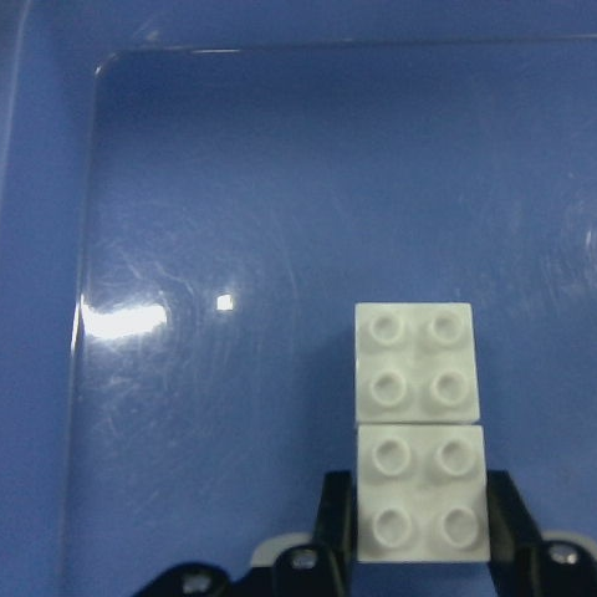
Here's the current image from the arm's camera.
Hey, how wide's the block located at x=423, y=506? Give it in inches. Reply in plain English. That'd be about 1.2 inches.
